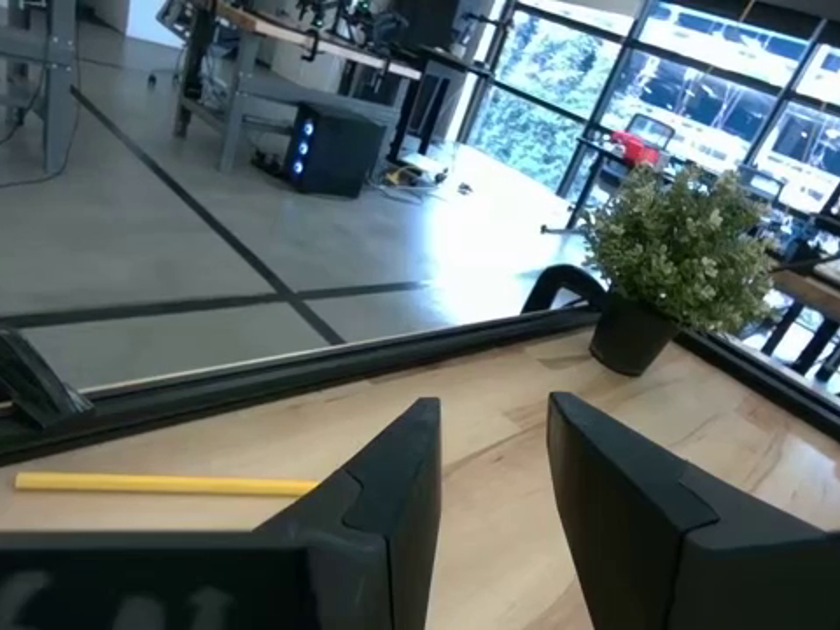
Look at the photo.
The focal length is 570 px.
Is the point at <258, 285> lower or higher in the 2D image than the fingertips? higher
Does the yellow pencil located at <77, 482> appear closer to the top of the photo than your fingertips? no
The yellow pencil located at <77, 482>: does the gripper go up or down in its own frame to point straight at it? down
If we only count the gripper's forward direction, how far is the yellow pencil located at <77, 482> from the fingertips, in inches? about 4.8 inches
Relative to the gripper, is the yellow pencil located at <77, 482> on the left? yes
